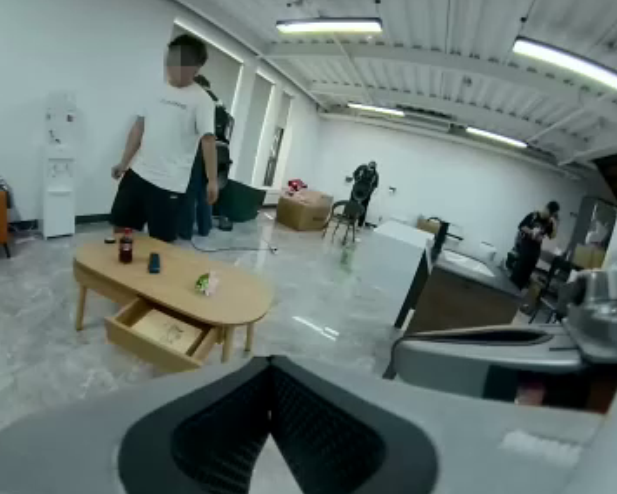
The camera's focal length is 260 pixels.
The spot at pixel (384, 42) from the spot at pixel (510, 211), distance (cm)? 398 centimeters
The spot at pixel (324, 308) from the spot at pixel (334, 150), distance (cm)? 458 centimeters
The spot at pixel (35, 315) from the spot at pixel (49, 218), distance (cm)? 120 centimeters
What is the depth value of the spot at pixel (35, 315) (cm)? 99 centimeters
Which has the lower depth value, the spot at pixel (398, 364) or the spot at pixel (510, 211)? The spot at pixel (398, 364)
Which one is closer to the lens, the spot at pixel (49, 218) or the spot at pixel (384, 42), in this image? The spot at pixel (49, 218)
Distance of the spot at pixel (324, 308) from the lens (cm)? 215 centimeters
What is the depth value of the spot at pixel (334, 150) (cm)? 581 centimeters
